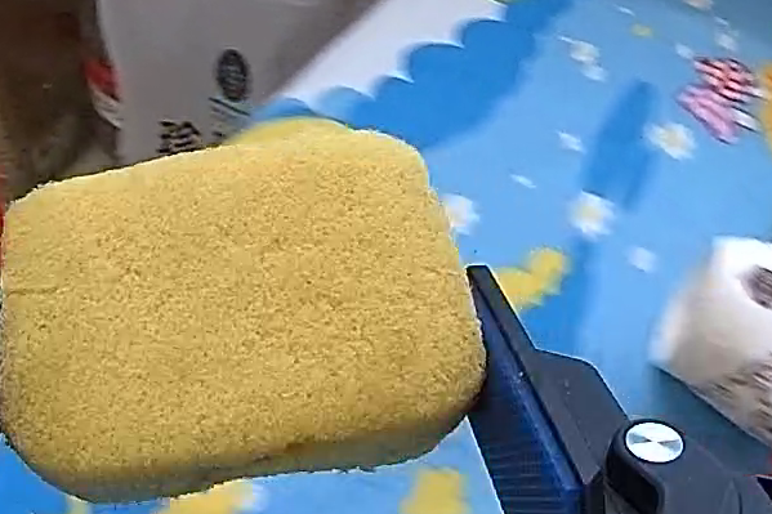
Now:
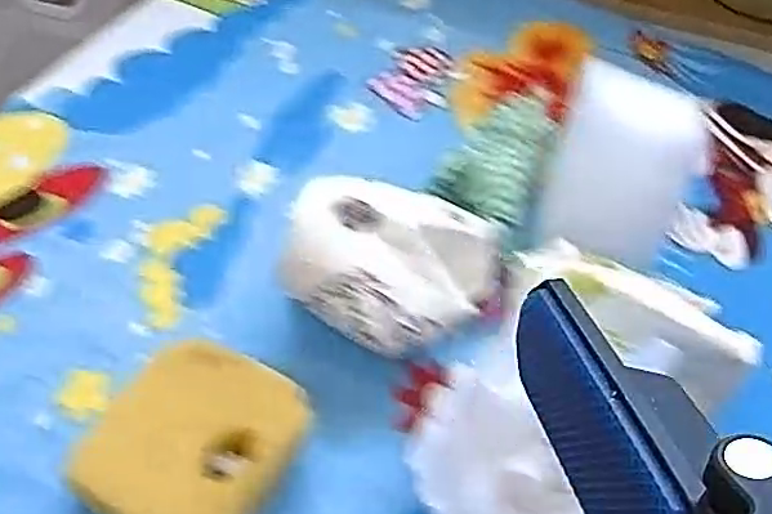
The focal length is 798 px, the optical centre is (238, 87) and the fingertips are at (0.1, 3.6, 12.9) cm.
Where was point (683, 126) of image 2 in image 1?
out of view
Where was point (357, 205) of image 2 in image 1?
[767, 276]
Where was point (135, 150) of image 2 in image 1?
[447, 172]
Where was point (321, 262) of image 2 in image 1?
[735, 345]
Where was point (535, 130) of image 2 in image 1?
out of view
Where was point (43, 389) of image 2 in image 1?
[388, 498]
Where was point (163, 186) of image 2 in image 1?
[487, 221]
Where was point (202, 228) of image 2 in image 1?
[546, 280]
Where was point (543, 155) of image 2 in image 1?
out of view
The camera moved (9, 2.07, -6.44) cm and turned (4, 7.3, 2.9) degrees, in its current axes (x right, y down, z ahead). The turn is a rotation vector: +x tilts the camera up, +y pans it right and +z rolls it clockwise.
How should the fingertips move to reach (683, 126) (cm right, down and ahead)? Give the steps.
Same point in image 1: out of view, so can't triangulate
Depth ~ 25.9 cm
Right of the camera ~ 16.3 cm
Down from the camera ~ 1.4 cm
From the fingertips = (right, down, depth) - fingertips = (16.3, 1.4, 25.9) - (0.1, 3.6, 12.9) = (16.2, -2.2, 13.0) cm
Between the fingers? no
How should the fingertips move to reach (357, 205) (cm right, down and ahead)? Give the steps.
Same point in image 1: (767, 276)
Lens distortion: too large to triangulate
Depth ~ 26.7 cm
Right of the camera = (x - centre x) * depth / focal length = (357 - 238) * 26.7 / 798 = 4.0 cm
Down from the camera = (y - centre y) * depth / focal length = (205 - 87) * 26.7 / 798 = 3.9 cm
From the fingertips = (right, down, depth) - fingertips = (4.0, 3.9, 26.7) - (0.1, 3.6, 12.9) = (3.9, 0.3, 13.8) cm
Between the fingers? no
